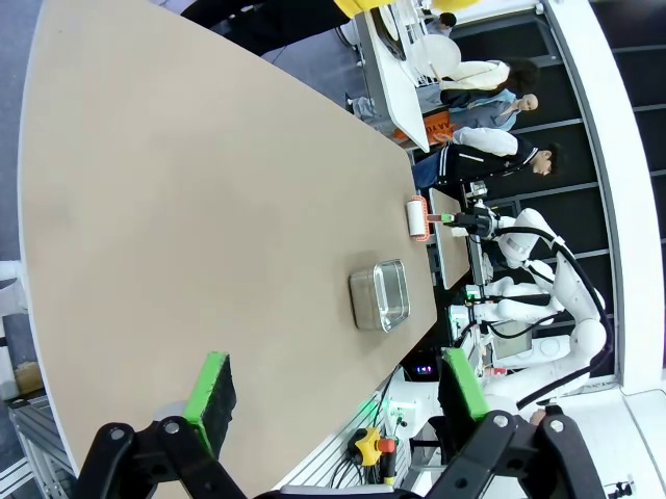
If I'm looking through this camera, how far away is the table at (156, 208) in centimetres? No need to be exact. 33 cm.
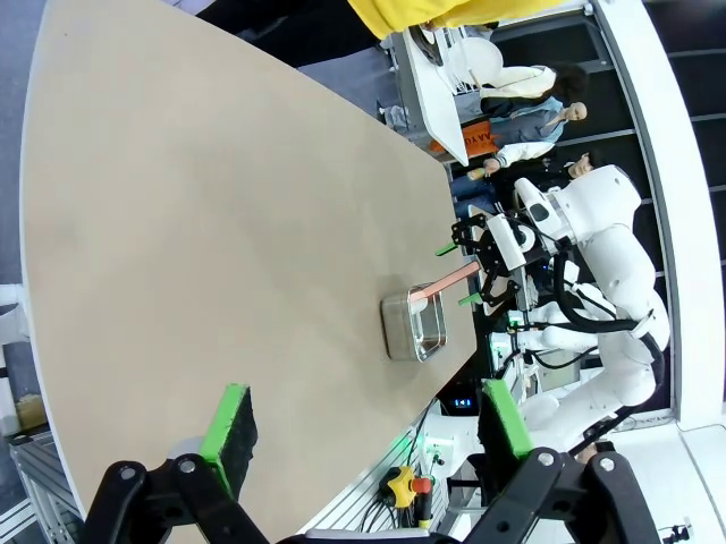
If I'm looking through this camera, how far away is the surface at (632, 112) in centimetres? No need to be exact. 398 cm.
